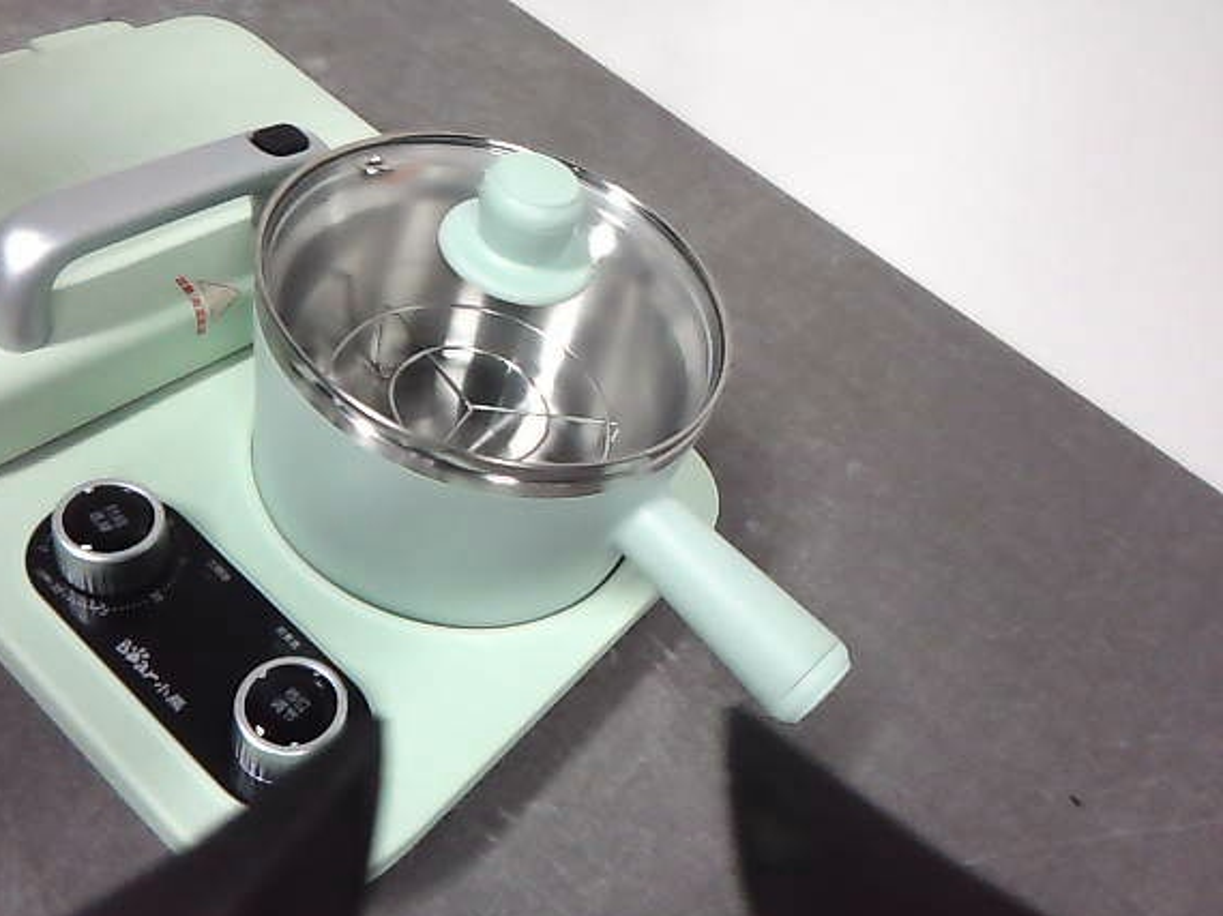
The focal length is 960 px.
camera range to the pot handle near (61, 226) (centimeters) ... 30.4
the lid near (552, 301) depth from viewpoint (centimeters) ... 29.3
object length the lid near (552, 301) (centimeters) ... 15.2
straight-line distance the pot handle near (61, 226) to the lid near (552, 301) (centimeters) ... 15.6
